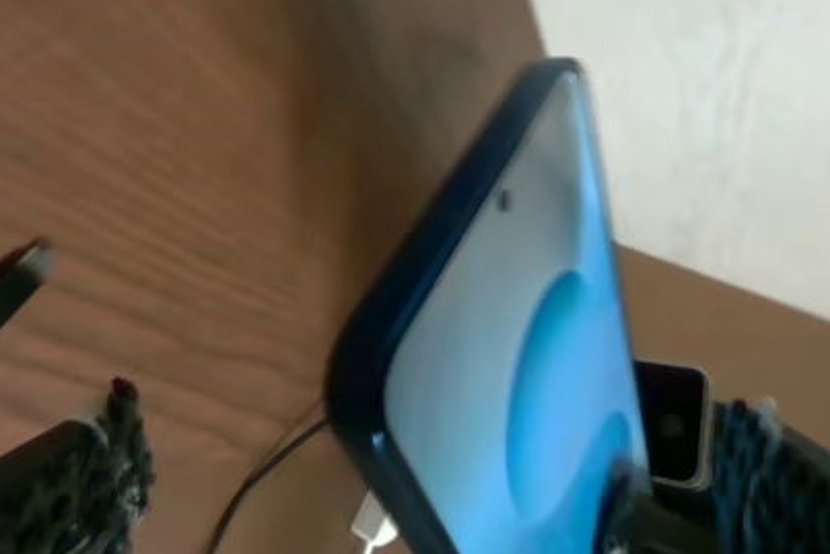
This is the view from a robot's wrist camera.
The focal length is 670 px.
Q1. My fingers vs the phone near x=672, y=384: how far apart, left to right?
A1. Right by 8.4 cm

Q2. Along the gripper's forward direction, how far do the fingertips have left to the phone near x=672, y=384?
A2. Approx. 11.9 cm

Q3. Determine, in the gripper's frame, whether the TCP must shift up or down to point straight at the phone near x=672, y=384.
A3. Down

